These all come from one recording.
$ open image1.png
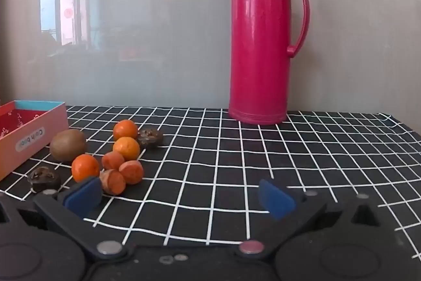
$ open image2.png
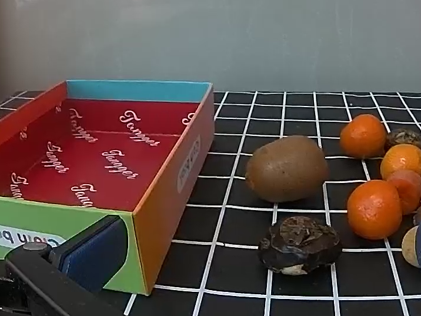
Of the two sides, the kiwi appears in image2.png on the right.
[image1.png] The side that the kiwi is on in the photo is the left.
